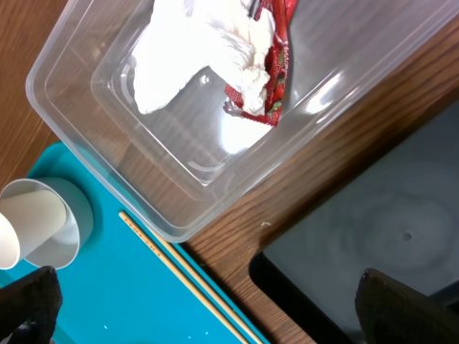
<question>Relative to the gripper, how far over to the left or right is the teal tray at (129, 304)?
(A) right: 11.0 centimeters (B) left: 11.0 centimeters</question>
<answer>B</answer>
<question>How much farther forward along the gripper's pointing direction is the red wrapper than the fingertips?
(A) 36.3 centimeters (B) 10.7 centimeters (C) 19.8 centimeters</question>
<answer>C</answer>
<question>How much more must the gripper move forward for its fingers to be level with the teal tray?
(A) 14.7 centimeters (B) 24.3 centimeters</question>
<answer>B</answer>
